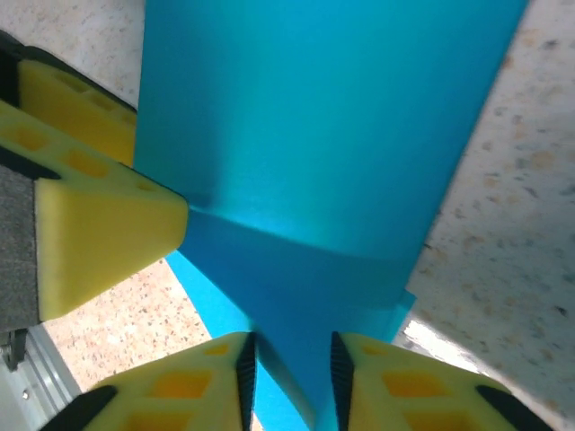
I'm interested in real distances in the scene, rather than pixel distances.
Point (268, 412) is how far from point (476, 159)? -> approx 11.5 cm
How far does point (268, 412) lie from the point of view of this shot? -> Maybe 13.4 cm.
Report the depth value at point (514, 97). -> The camera is 8.2 cm from point (514, 97).
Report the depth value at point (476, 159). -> Approximately 8.8 cm.
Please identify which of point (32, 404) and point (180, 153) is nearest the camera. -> That's point (180, 153).
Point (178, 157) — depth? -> Roughly 11.9 cm.
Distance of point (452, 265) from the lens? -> The depth is 9.6 cm.
